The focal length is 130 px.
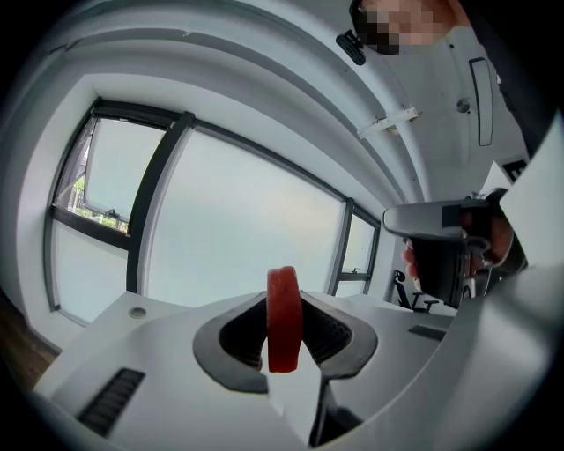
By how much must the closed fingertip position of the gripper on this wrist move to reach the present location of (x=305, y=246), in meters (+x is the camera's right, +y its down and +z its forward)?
(0.202, 0.132, 1.081)

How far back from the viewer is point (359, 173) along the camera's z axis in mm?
1023

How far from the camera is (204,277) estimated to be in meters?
0.783

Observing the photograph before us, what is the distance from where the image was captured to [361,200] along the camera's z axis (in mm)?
1351

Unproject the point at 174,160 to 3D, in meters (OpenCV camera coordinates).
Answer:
(-0.662, -0.403, 0.643)

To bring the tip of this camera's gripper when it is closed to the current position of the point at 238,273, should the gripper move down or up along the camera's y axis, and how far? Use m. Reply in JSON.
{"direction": "down", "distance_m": 0.289}

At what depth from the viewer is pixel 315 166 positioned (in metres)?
0.992

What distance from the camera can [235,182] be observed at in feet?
2.882

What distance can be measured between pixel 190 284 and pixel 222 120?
1087 millimetres

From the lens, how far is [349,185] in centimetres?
112.6

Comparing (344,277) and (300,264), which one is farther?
(344,277)

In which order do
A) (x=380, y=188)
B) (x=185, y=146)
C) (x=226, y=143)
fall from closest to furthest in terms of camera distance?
(x=185, y=146)
(x=226, y=143)
(x=380, y=188)

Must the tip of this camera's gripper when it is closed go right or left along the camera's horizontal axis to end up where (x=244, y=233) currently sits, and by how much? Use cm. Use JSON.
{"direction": "left", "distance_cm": 27.4}

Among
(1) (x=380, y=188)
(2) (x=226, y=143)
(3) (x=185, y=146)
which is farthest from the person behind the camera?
(1) (x=380, y=188)

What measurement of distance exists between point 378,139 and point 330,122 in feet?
1.212

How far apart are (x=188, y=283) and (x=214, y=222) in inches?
17.47

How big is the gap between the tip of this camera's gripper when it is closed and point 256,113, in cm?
84.0

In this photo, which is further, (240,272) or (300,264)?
(300,264)

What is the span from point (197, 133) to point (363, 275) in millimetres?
2340

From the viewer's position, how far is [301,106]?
69.9 cm

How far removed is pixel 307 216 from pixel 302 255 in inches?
14.34

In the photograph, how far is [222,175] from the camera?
83.1cm

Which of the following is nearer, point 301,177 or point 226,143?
point 226,143

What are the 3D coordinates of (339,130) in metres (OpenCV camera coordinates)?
(0.428, -0.710, 0.823)

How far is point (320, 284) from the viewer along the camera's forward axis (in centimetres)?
131.4

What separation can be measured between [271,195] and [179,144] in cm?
73.1

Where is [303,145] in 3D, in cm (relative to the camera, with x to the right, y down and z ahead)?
(14.1, -52.8, 79.3)
